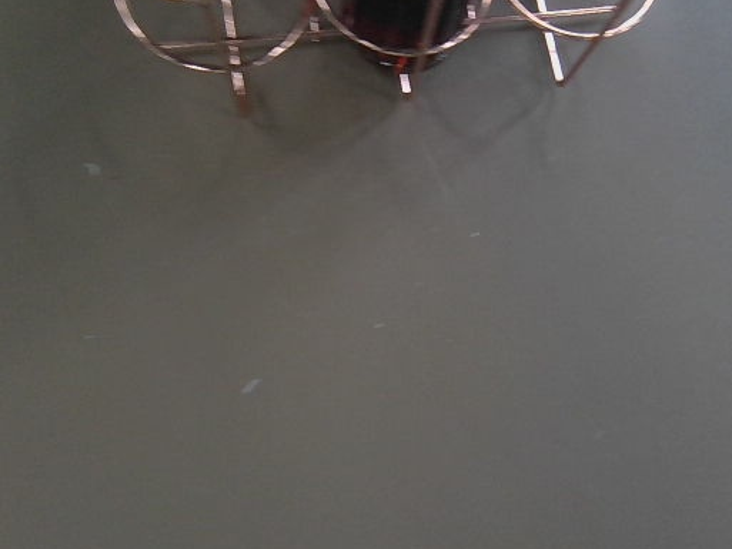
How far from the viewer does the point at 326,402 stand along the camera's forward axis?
13.15 inches

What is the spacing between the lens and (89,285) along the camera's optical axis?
13.11 inches

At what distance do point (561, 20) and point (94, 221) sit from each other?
10.92 inches

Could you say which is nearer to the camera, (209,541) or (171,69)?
(209,541)

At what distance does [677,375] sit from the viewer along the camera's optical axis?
350 millimetres

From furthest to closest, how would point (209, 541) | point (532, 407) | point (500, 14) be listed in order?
point (500, 14) > point (532, 407) > point (209, 541)

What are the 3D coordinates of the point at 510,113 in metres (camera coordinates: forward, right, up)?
(0.364, 0.080, 0.090)

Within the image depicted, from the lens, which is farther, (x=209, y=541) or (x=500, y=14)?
(x=500, y=14)

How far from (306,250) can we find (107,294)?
9.9cm

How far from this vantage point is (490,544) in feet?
1.084

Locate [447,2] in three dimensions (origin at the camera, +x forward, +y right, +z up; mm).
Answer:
(312, 39, 130)

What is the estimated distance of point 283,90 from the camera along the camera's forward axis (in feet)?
1.166

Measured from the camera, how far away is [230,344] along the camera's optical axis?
33.4cm

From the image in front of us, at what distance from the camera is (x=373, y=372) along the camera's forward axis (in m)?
0.338

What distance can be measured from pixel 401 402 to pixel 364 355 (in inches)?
1.19

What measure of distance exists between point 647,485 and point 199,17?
1.121 ft

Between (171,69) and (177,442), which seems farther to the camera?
(171,69)

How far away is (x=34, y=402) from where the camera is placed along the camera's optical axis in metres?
0.323

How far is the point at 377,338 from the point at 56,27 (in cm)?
23.2

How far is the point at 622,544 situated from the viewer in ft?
1.099

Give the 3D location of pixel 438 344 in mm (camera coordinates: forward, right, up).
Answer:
(343, 38, -36)

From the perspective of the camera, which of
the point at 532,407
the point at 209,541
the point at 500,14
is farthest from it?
the point at 500,14

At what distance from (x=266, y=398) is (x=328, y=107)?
0.511 ft
